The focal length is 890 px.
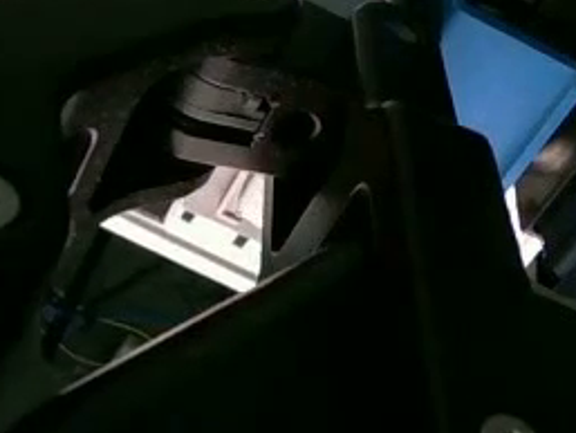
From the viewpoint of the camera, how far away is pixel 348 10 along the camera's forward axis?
0.119 metres

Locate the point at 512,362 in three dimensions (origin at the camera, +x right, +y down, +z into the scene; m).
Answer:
(0.019, 0.012, 0.074)

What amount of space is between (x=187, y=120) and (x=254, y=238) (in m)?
0.527

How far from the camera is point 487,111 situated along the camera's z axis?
13.4cm

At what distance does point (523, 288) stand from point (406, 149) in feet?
0.060

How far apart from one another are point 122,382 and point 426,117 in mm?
43

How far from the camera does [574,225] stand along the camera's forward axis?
0.407 feet

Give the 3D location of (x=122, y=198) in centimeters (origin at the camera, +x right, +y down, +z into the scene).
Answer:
(-1.8, -0.2, 10.2)

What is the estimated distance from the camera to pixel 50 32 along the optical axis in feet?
0.290

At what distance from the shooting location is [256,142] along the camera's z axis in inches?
4.33

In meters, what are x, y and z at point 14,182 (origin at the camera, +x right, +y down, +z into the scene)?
(-0.021, -0.003, 0.075)

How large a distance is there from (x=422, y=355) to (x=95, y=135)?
42mm

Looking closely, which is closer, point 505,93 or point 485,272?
point 485,272

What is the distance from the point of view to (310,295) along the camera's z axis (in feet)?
0.266

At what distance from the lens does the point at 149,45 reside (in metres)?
0.093

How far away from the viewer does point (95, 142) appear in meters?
0.095

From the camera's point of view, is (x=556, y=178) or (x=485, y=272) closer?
(x=485, y=272)

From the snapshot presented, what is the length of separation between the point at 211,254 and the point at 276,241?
0.543 metres

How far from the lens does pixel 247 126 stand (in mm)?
109

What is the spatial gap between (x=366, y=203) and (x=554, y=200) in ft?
0.162
